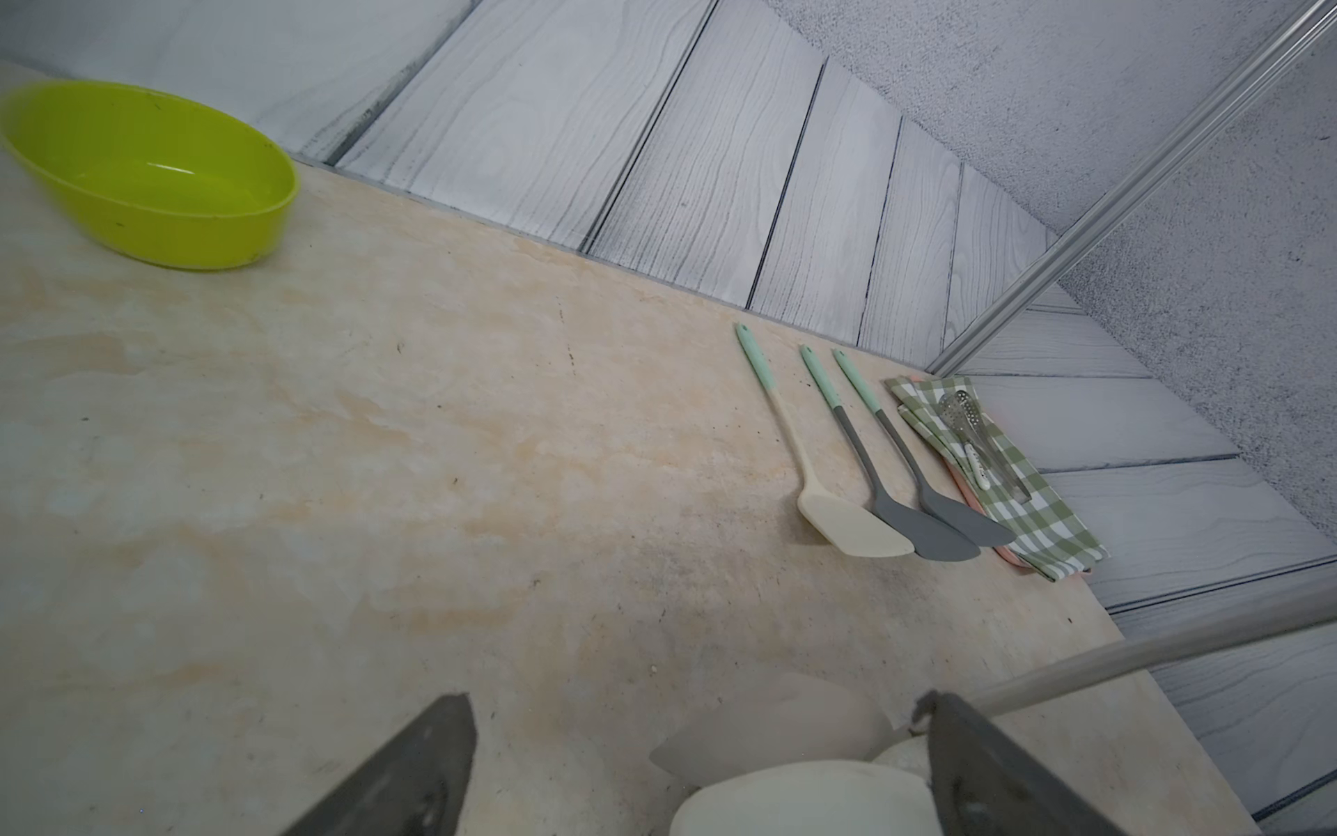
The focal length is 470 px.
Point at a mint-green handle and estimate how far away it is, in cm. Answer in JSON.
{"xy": [810, 358], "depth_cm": 60.0}
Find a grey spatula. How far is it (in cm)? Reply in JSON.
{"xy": [986, 532], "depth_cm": 50.5}
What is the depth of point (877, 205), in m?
0.59
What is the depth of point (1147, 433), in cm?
63.0
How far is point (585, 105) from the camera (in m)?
0.42
